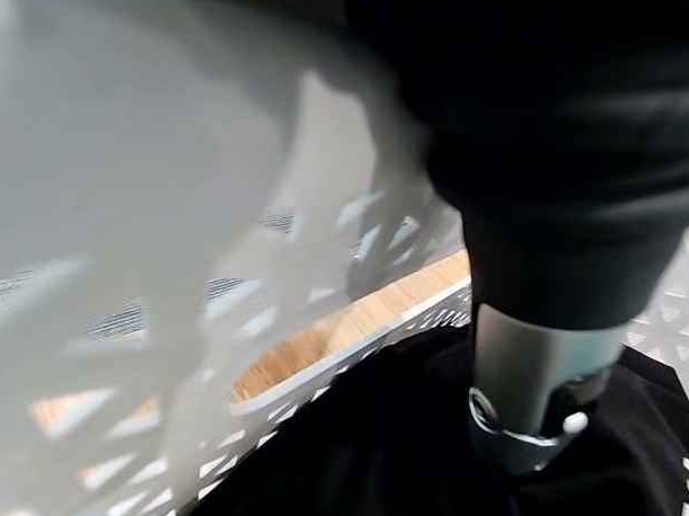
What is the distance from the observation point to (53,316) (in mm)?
60

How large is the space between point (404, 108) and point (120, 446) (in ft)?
0.36

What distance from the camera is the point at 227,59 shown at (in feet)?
0.19

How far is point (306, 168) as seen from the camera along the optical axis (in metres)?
0.08

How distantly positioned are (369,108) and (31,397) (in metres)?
0.09

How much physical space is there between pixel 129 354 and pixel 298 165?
0.06m

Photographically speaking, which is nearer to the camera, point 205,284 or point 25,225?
point 25,225

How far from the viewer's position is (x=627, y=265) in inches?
2.64

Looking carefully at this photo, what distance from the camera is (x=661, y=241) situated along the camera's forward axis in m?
0.06

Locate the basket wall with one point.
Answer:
[148, 214]

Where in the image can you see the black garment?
(374, 476)

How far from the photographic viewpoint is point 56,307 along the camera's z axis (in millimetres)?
60

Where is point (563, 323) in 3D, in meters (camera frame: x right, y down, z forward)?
(0.049, 0.015, 0.078)

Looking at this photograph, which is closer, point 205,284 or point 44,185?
point 44,185

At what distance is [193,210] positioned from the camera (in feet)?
0.22

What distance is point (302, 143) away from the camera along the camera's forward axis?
75 mm

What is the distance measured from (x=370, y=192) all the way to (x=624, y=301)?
60 millimetres

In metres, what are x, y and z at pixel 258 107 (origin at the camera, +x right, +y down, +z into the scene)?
(-0.016, -0.027, 0.065)
